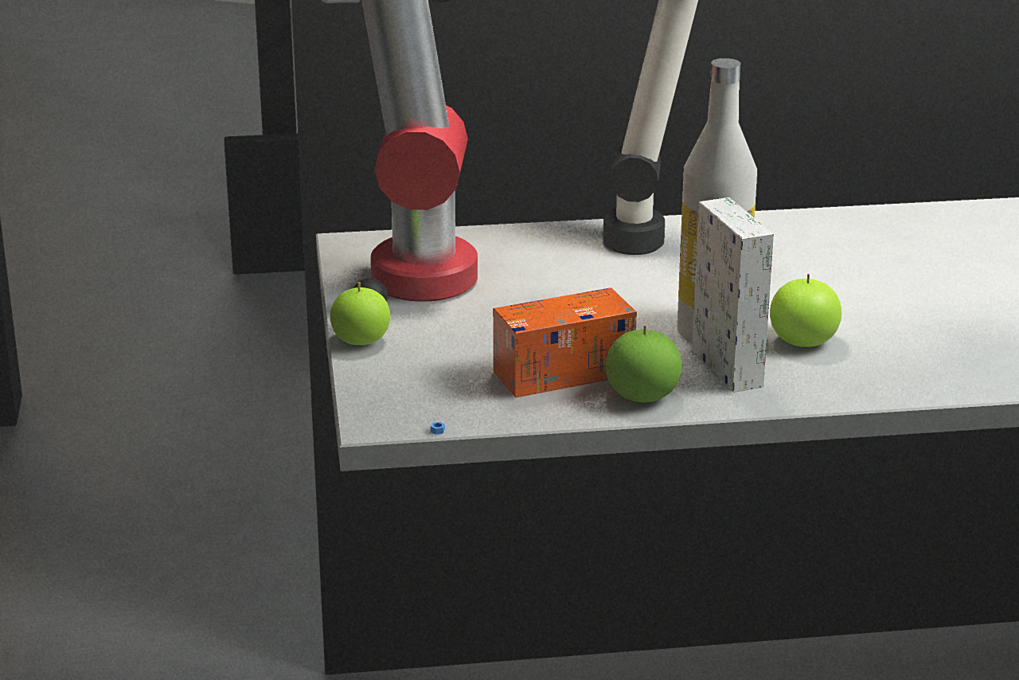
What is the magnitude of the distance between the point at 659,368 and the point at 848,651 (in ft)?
4.051

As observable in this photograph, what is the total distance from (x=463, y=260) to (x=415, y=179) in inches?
4.80

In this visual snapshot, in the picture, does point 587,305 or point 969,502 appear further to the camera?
point 969,502

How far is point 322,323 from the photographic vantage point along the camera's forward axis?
8.998 feet

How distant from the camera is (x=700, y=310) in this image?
2072mm

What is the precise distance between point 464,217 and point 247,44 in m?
3.104

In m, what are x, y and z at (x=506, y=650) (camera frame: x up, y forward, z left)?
(-0.471, 3.029, 0.004)

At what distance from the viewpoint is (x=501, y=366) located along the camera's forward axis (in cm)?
204.4

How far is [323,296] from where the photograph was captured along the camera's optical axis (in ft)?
7.330

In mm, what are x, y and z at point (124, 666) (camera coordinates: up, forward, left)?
(-495, 3024, 583)

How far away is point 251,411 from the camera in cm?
373.9

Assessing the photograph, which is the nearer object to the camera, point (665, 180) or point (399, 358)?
point (399, 358)

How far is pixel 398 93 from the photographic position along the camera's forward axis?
7.006 ft

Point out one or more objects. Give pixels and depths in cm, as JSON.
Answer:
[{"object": "box", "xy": [558, 340], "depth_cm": 200.9}]

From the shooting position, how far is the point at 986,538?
3052mm

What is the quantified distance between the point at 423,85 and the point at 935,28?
2.816ft

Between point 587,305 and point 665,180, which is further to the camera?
point 665,180

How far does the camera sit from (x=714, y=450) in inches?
114.85
